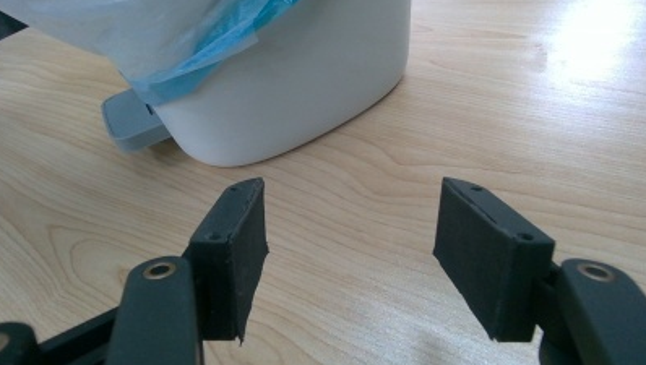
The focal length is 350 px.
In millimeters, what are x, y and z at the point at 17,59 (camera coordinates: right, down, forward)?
(-380, -153, 432)

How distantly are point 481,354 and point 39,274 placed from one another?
0.217 meters

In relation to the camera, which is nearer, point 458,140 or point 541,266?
point 541,266

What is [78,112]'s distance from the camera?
30.4cm

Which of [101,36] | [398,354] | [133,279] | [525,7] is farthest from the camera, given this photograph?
[525,7]

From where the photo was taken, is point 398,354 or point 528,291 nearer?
point 528,291

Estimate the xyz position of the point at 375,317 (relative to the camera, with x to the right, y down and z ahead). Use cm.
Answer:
(2.1, 5.4, 14.1)

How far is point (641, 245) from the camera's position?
14.3 cm

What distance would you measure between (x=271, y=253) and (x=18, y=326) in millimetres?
119

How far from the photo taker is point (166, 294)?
0.196ft

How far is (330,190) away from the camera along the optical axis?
0.631 feet

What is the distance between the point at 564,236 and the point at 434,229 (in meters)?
0.054

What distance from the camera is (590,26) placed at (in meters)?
0.261

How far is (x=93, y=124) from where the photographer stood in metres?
0.286

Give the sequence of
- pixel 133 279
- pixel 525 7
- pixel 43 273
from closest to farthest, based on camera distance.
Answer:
1. pixel 133 279
2. pixel 43 273
3. pixel 525 7

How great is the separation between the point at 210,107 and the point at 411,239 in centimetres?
11.9

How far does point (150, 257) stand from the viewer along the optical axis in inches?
7.12

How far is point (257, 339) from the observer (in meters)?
0.143

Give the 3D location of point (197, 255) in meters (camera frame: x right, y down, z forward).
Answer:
(-0.025, 0.015, 0.071)

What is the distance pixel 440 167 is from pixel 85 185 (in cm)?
22.5

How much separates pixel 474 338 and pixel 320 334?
58 millimetres

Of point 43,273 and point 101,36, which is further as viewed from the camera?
point 43,273

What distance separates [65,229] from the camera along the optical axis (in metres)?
0.205
